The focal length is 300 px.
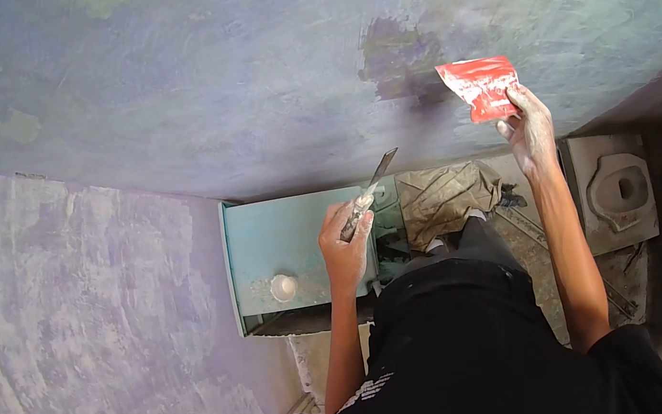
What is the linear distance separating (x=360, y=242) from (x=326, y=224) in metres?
0.062

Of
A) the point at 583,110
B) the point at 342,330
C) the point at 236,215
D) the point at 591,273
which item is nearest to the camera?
the point at 591,273

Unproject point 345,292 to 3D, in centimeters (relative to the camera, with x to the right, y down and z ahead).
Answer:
(2.1, 12.6, 42.3)

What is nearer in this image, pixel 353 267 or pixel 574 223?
pixel 574 223

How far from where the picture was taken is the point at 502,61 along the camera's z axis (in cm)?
35.4

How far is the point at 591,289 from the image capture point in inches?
10.39

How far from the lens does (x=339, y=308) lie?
1.388 ft

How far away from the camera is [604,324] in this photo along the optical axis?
23.6 centimetres

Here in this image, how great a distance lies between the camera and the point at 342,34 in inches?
14.72

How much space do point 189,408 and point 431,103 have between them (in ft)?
4.083

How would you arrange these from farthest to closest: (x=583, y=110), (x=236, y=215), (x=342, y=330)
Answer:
1. (x=236, y=215)
2. (x=583, y=110)
3. (x=342, y=330)

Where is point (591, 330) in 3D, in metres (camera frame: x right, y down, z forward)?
(0.326, 0.157, 0.237)

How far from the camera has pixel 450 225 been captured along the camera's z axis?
4.448 feet

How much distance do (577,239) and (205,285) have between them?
1.216 meters

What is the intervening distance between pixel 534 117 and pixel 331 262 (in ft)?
1.143

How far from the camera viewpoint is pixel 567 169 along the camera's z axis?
3.722 feet

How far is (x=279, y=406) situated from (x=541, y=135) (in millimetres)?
1598

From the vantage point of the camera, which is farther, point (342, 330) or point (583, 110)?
point (583, 110)

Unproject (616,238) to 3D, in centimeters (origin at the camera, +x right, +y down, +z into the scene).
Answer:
(137.5, 13.9, 91.0)

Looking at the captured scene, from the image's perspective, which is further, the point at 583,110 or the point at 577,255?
the point at 583,110

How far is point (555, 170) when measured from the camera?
0.288m

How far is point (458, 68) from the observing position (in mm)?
365

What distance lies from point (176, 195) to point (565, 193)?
1.196 meters
